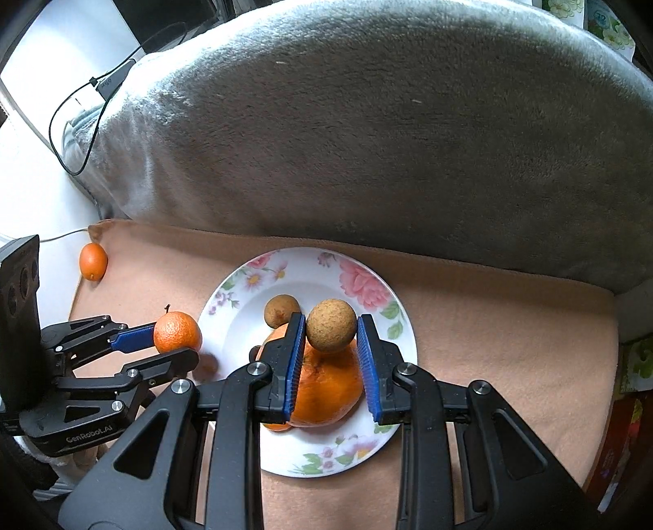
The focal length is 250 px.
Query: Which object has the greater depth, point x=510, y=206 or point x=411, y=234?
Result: point x=411, y=234
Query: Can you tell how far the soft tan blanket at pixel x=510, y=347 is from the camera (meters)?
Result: 0.142
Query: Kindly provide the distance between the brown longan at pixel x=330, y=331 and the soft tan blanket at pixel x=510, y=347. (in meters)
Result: 0.142
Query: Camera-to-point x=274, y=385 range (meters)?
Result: 0.072
